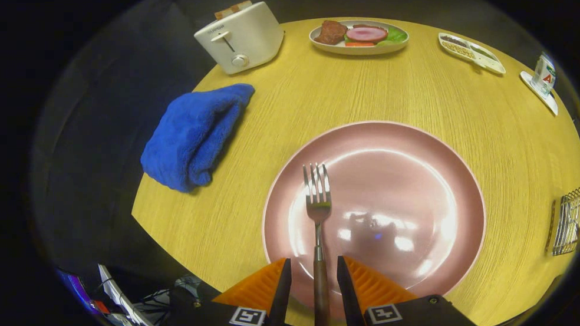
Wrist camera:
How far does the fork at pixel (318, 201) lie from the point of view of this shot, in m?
~0.171 m

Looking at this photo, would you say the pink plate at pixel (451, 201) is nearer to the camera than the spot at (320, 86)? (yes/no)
yes

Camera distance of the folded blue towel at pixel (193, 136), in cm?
~21.7 cm

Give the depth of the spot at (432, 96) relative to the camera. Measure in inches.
~7.6 in

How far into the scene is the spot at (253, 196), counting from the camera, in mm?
~212 mm

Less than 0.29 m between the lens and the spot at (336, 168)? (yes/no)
yes

